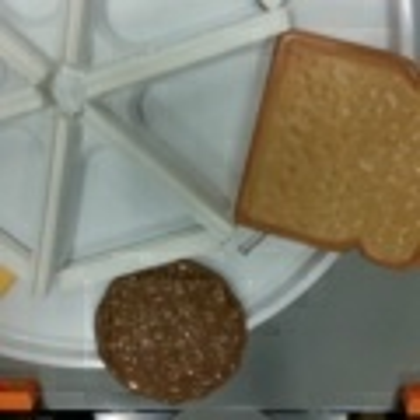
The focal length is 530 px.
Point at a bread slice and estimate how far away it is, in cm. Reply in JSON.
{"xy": [337, 148], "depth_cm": 21.0}
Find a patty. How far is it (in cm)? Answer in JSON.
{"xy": [169, 330], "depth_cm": 25.4}
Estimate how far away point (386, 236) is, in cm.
22.0
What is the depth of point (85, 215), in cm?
24.2
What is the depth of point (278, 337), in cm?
37.1
